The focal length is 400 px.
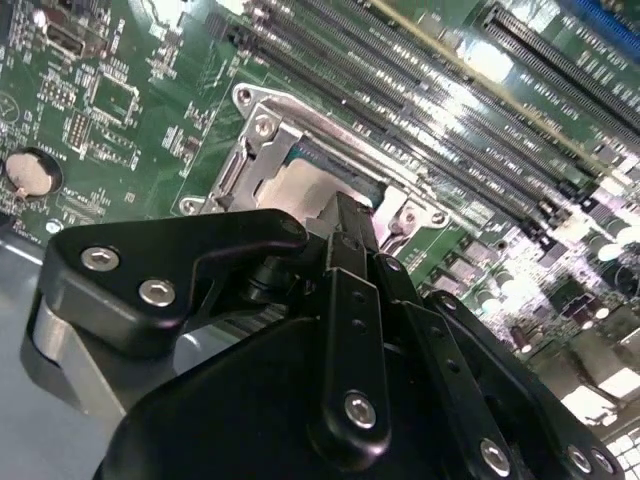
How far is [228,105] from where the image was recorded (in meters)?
0.158

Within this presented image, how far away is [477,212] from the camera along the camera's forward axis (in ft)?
0.559

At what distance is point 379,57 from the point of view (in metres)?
0.143

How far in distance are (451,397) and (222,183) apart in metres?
0.125

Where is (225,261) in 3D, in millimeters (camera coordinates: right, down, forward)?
(-22, 5, 92)

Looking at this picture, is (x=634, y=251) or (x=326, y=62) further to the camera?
(x=634, y=251)

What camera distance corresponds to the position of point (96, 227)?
77 mm

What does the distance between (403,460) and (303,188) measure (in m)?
0.115

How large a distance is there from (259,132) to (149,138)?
50 millimetres

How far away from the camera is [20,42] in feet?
0.501

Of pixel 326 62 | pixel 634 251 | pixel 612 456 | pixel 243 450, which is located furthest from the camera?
pixel 634 251

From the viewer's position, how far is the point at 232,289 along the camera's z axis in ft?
0.346

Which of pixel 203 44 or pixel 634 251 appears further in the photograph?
pixel 634 251

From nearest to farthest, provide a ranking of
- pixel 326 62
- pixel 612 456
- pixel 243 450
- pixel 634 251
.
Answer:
pixel 243 450 < pixel 612 456 < pixel 326 62 < pixel 634 251

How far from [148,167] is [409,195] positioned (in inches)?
4.48

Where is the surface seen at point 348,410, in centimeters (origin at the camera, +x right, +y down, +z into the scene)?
(0.5, 2.7, 6.2)

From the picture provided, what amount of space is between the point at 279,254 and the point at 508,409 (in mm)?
68

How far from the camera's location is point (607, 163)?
0.156 meters

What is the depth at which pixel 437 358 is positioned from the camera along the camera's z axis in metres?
0.084

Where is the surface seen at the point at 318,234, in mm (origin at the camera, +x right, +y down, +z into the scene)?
(0, -1, 129)

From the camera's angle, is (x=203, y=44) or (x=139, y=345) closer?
(x=139, y=345)

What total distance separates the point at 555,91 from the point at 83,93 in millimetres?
184

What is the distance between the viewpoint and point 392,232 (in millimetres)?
174
